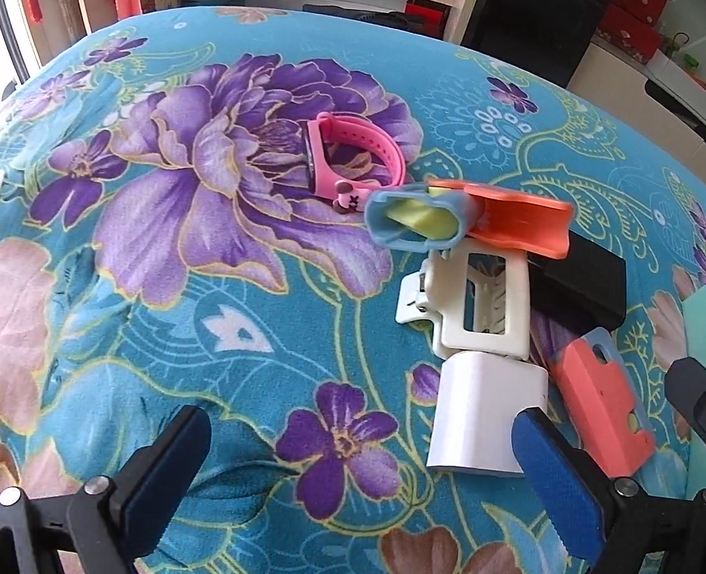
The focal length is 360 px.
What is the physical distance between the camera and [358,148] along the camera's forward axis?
195 mm

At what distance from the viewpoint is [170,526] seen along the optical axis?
0.310ft

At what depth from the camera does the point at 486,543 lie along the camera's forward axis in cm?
10.6

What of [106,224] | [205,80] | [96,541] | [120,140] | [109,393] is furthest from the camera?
[205,80]

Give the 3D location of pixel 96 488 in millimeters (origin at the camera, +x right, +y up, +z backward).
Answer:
(-61, -47, -59)

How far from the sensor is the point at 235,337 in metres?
0.132

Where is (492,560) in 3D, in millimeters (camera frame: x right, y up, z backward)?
(54, -105, -102)

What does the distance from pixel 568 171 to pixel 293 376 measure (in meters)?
0.221

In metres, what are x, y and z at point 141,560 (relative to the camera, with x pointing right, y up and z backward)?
(-0.077, -0.097, -0.085)

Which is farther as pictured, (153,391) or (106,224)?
(106,224)

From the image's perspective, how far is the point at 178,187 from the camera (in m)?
0.164

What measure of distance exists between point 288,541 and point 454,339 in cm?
9.2

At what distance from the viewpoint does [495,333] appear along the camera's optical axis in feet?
0.423

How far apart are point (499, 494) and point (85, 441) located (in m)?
0.164

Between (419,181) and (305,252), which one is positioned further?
(419,181)

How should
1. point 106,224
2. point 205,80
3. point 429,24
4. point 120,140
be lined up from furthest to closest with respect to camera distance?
point 429,24 → point 205,80 → point 120,140 → point 106,224

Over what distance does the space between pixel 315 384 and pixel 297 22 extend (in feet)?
1.057

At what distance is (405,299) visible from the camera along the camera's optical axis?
0.145 metres

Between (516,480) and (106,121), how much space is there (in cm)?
30.4

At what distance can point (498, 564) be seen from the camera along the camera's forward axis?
0.101m

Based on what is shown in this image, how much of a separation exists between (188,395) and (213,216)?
8.2cm

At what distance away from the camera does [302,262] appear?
15.2 centimetres

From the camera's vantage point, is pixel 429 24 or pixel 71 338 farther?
pixel 429 24
